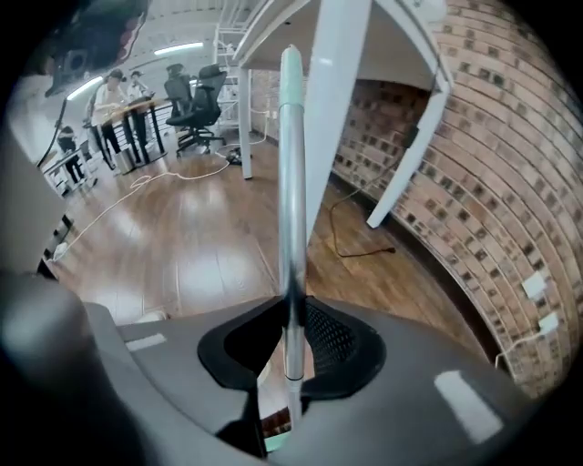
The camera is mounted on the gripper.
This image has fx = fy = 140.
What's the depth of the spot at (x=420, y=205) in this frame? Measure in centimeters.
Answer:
49.5 cm.
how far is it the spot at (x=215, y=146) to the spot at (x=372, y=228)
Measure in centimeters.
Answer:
195.4 cm.
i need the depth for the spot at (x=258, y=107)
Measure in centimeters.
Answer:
168.5 cm.
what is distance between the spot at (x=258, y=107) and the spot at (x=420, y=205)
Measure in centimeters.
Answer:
241.5 cm.
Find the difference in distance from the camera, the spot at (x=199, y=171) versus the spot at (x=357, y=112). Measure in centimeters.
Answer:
38.9 cm.
